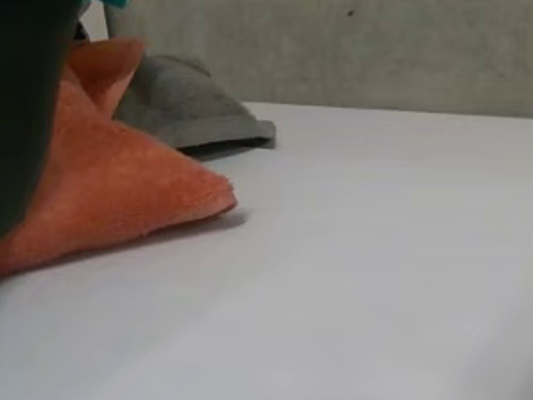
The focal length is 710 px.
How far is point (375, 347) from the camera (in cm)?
28.4
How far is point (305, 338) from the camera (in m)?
0.294
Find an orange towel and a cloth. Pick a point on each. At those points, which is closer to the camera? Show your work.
Orange towel: pixel (112, 189), depth ≈ 40.3 cm
Cloth: pixel (176, 101), depth ≈ 58.3 cm
Comparison: 40.3 < 58.3
Answer: orange towel
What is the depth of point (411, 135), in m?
0.626
